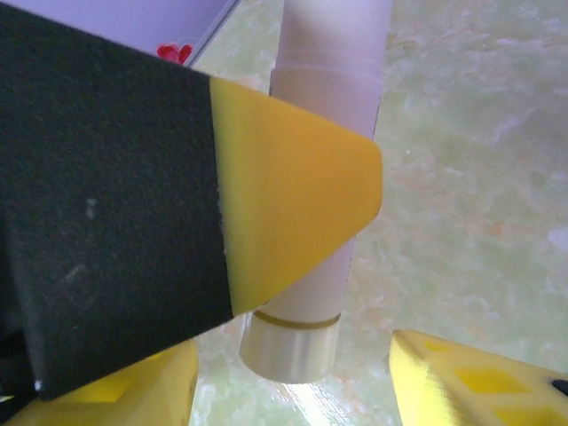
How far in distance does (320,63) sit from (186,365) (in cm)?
7.7

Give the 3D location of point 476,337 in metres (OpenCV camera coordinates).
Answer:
(0.143, 0.094, 0.259)

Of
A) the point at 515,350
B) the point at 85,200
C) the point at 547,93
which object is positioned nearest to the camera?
the point at 85,200

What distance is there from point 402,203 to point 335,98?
0.851 feet

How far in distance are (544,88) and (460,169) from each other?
3.58 inches

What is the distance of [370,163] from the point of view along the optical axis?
0.222ft

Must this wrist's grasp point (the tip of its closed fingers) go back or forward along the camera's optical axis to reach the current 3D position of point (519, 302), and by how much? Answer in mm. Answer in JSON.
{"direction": "forward", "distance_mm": 159}

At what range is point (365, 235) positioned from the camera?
0.318 metres

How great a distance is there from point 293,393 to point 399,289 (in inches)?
5.33

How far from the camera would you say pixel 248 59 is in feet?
1.473

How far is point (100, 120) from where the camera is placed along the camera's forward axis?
4.6cm

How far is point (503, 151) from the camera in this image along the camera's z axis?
28.1cm

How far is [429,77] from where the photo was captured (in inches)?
12.89

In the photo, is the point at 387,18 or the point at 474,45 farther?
the point at 474,45

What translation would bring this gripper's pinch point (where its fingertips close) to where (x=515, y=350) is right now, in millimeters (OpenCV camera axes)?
(163, 62, 153)

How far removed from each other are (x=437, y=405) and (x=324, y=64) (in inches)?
2.74

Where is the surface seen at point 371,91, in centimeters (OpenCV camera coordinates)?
(1.8, -2.5, 7.2)

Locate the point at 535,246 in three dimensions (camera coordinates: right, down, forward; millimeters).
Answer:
(186, 24, 256)

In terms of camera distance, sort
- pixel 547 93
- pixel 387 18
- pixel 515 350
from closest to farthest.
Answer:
1. pixel 387 18
2. pixel 515 350
3. pixel 547 93

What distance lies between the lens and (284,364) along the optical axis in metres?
0.080

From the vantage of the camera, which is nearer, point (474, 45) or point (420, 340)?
point (420, 340)

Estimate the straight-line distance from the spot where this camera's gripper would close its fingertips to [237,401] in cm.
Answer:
28.9

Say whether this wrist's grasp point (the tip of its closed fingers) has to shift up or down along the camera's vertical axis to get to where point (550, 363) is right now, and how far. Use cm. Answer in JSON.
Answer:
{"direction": "down", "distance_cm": 6.6}

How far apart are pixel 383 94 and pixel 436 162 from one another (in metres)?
0.092

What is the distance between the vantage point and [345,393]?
292mm

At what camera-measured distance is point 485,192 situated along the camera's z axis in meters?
0.280

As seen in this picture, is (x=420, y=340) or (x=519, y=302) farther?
(x=519, y=302)
